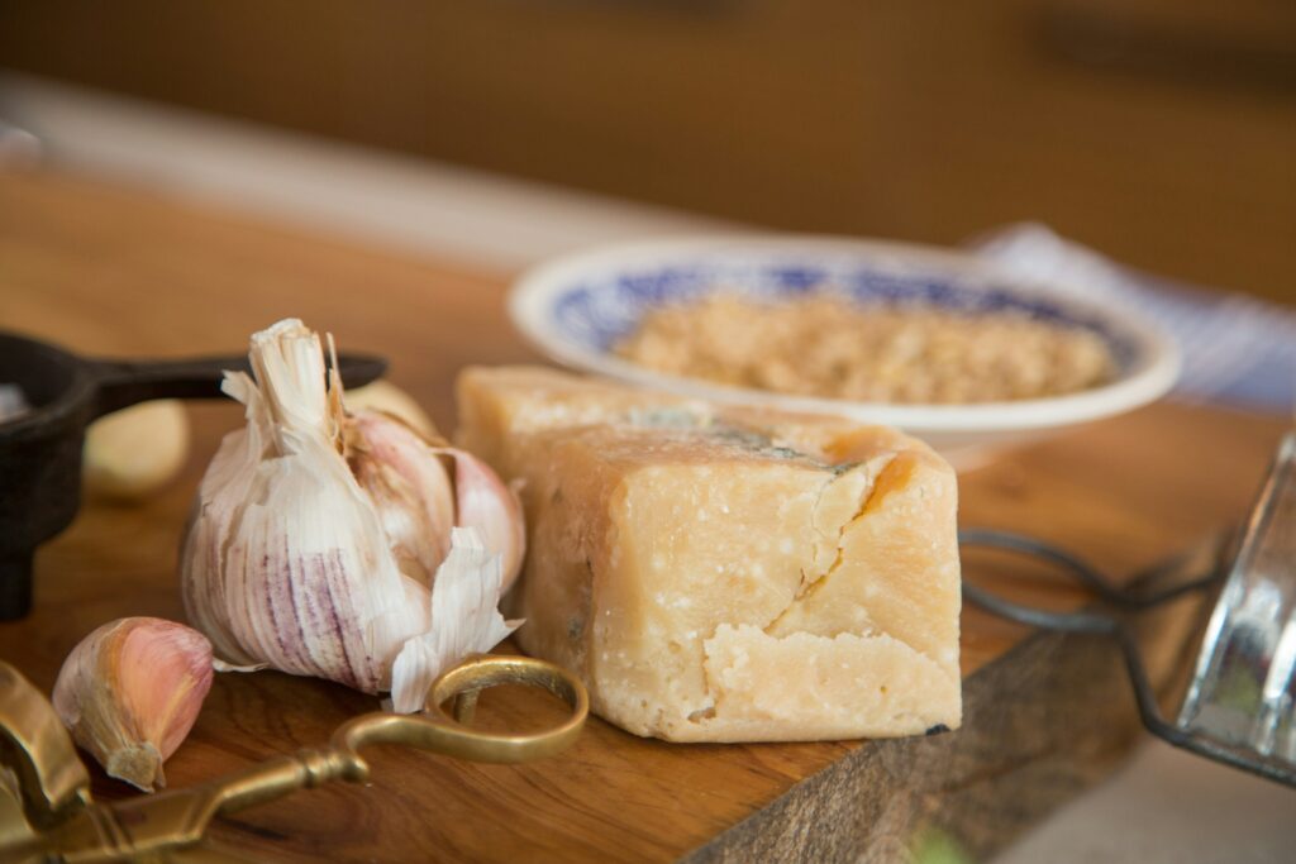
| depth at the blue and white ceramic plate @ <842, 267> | 634 mm |
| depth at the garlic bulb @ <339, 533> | 361 mm |
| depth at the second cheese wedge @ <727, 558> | 367 mm |
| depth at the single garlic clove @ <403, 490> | 381 mm |
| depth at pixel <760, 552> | 369 mm |
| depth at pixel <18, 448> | 375 mm |
